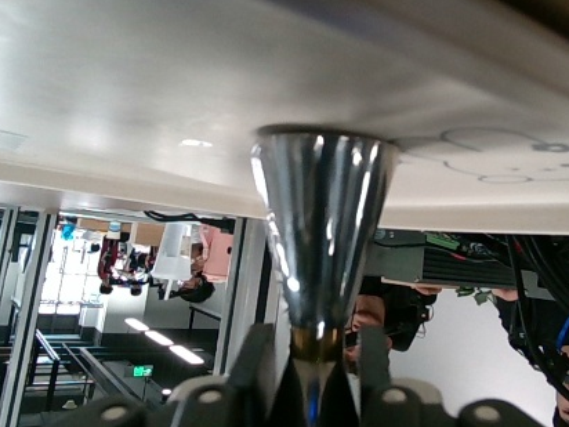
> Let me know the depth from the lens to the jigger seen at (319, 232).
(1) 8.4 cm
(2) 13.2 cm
2
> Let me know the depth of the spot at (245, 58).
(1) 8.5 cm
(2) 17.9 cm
1
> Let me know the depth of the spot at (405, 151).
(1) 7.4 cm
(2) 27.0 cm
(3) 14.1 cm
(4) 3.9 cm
3
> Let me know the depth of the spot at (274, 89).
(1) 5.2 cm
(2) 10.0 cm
2
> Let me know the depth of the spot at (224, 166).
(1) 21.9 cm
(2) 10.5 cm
1
